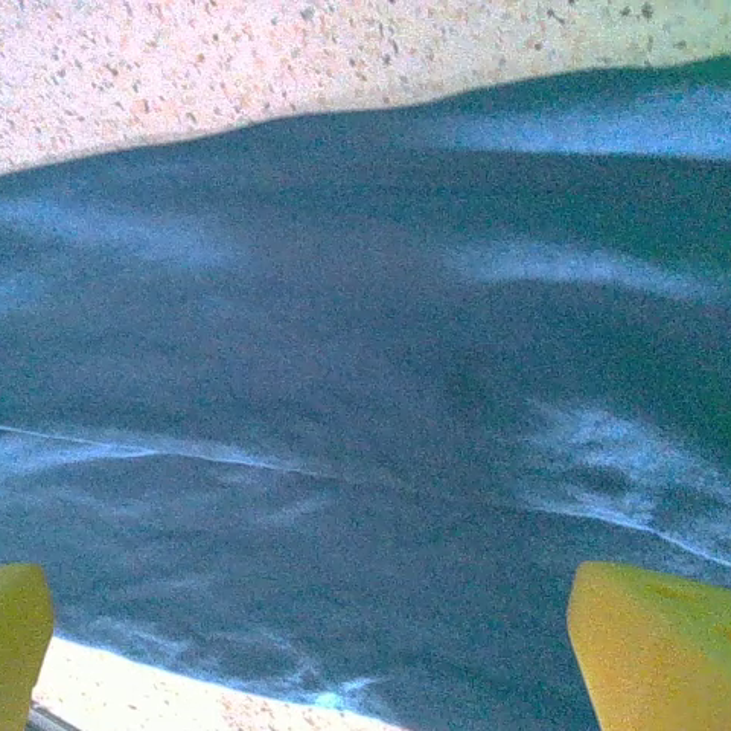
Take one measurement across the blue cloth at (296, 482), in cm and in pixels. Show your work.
Real size ≈ 20.7 cm
Edge pixels: (296, 119), (296, 701)
Size in the image = 701 - 119 = 582 px
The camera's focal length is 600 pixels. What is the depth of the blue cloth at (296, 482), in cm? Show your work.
Depth = focal length * real size / size in the image = 600 * 20.7 / 582 = 21.3 cm
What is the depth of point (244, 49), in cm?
19.7
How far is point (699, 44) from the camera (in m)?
0.139
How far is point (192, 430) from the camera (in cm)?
23.0
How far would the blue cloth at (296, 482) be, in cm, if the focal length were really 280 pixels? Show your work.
Depth = focal length * real size / size in the image = 280 * 20.7 / 582 = 10.0 cm
